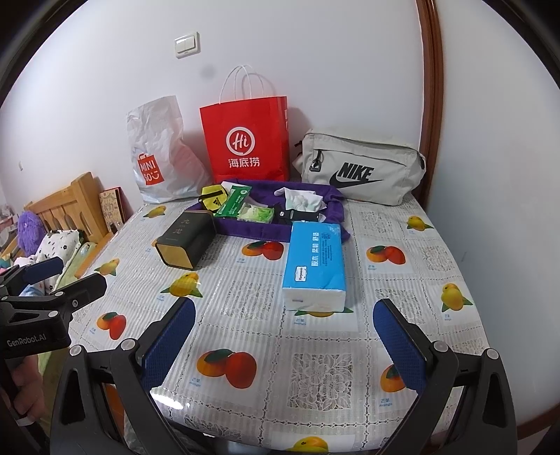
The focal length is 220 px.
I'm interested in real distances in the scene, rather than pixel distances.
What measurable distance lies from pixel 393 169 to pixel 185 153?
0.590 metres

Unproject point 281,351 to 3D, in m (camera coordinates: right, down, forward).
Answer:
(-0.004, 0.151, 0.260)

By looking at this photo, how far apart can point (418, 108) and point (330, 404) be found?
2.725 feet

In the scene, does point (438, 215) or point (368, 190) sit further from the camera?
point (438, 215)

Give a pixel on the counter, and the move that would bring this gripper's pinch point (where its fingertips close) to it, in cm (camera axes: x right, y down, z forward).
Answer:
(423, 297), offset (23.9, 6.6, 17.8)

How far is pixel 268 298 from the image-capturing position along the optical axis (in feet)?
1.107

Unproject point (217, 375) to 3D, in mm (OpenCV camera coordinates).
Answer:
(-88, 180, 233)

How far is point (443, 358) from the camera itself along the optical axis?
0.055 meters

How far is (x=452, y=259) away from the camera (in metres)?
0.365

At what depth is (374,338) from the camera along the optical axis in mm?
261

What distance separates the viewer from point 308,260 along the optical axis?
31.5cm

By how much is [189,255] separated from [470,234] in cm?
70.1

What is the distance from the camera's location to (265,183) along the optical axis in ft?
1.970

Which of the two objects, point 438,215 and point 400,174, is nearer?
point 400,174

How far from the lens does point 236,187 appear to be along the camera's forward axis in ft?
1.817

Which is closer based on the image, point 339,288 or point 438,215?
point 339,288

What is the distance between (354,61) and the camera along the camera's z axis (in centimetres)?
47.4

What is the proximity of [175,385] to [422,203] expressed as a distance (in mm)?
882
